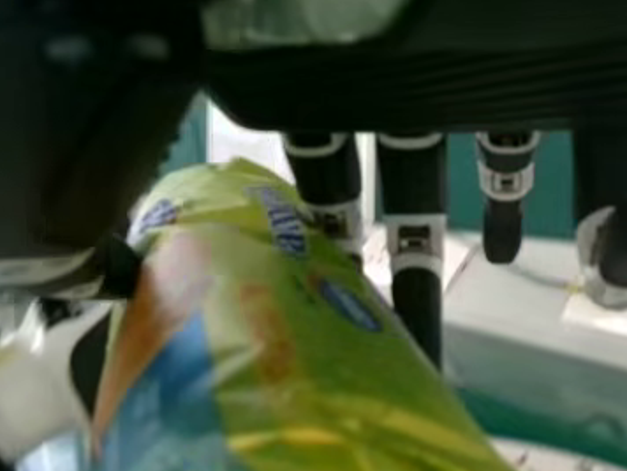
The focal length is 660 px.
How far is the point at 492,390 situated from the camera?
41.3cm

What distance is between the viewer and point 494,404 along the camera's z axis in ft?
1.278

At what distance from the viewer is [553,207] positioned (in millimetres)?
558

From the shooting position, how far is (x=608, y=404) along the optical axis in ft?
1.198

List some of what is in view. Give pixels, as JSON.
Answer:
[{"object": "packet", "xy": [296, 463]}]

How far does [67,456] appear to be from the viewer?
312 millimetres
